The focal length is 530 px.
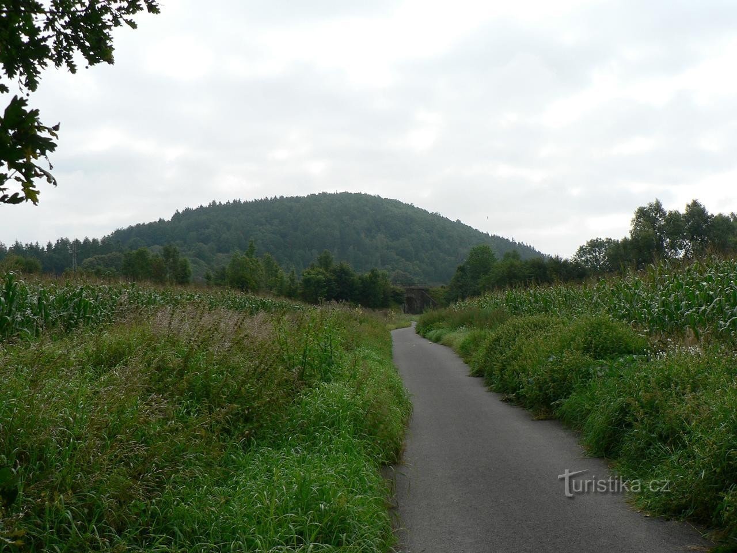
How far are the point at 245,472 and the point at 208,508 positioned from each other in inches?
32.8

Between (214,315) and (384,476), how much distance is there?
378 cm

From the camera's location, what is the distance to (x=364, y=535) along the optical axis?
12.0ft

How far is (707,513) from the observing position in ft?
13.3

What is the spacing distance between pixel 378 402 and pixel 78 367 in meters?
3.21

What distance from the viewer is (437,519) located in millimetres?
4398

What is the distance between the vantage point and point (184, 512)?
11.4 ft

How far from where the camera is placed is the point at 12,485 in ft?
7.29

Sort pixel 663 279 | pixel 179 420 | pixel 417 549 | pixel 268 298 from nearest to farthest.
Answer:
pixel 417 549 → pixel 179 420 → pixel 663 279 → pixel 268 298

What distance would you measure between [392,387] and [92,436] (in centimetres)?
560

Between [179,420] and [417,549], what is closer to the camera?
[417,549]

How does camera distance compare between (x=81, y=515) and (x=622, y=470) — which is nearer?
(x=81, y=515)

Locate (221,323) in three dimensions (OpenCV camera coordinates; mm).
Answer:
(-2025, 646, 7293)

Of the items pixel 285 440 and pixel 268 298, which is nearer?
pixel 285 440

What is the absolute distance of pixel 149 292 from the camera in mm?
14562

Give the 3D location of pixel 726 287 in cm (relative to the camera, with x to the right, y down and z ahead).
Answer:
(572, 18, 845)

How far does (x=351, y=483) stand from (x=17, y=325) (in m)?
6.45

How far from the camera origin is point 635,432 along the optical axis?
5.40 m

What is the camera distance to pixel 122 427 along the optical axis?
390 cm

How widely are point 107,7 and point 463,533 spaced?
16.0 feet

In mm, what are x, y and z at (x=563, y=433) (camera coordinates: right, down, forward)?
(2576, 2074, 7004)

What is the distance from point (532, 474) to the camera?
5410mm

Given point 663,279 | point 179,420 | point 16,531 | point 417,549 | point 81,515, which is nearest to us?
point 16,531
